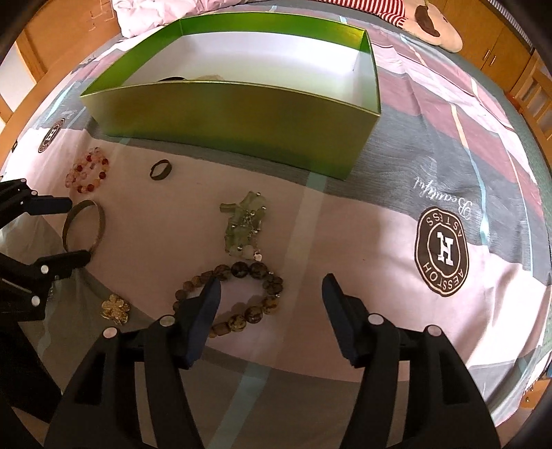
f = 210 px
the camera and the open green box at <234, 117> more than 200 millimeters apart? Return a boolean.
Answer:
false
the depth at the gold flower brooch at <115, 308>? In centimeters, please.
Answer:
11.6 centimeters or so.
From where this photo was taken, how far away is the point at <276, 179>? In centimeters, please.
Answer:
Its depth is about 16.2 centimeters.
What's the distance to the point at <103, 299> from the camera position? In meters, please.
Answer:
It's about 0.126 meters away.
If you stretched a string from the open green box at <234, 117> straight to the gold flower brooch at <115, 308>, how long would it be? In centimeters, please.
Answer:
It's about 16.2 centimeters.
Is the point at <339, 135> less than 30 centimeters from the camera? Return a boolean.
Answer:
true
